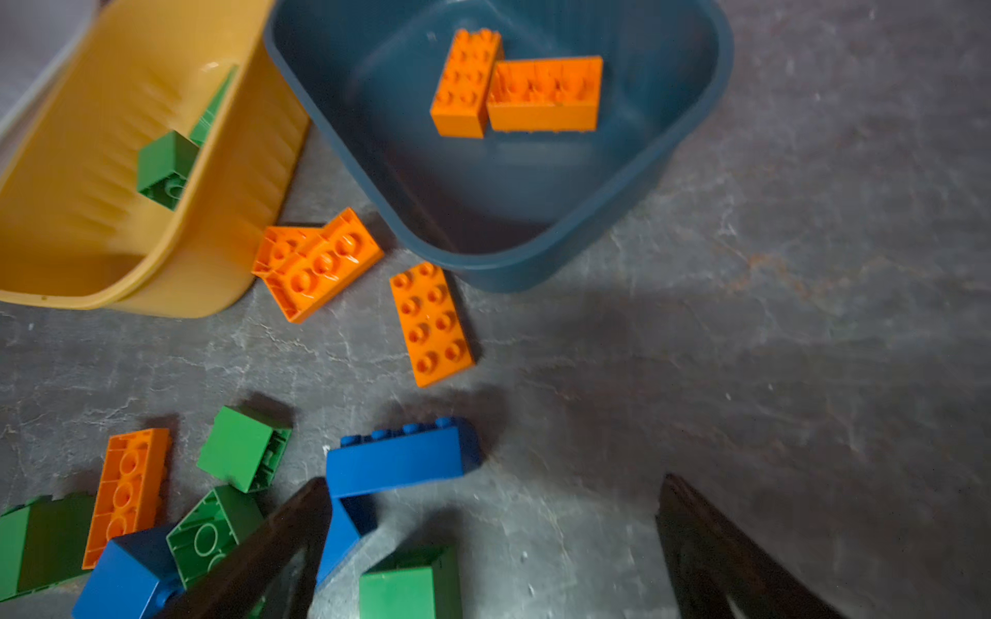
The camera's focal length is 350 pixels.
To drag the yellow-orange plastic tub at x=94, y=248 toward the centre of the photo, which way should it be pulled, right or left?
right
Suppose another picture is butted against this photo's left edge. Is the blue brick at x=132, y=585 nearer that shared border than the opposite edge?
yes
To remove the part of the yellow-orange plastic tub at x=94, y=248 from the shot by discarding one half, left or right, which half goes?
left
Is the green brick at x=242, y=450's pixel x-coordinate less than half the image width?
yes
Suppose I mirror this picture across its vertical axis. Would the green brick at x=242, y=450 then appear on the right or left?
right
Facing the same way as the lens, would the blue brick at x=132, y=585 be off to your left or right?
left
